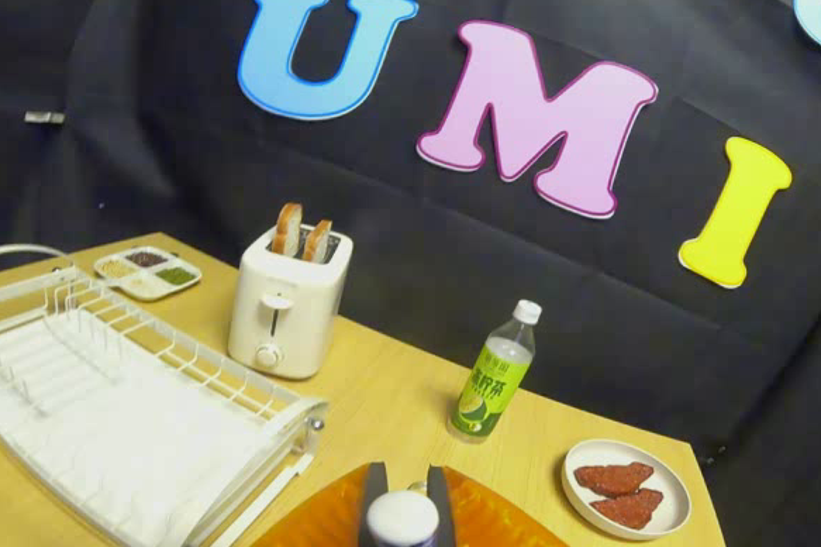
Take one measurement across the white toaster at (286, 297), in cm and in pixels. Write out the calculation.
Real size ≈ 12.2 cm
Edges: (237, 285), (337, 310)
Size in the image = √((337 - 237)² + (310 - 285)²) = 103 px
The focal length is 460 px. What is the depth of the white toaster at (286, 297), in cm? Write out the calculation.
Depth = focal length × real size / size in the image = 460 × 12.2 / 103 = 54.5 cm
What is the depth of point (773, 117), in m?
0.60
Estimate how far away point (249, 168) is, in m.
0.78
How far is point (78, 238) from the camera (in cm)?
89.7
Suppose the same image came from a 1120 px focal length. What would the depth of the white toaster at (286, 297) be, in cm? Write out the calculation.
Depth = focal length × real size / size in the image = 1120 × 12.2 / 103 = 132.7 cm
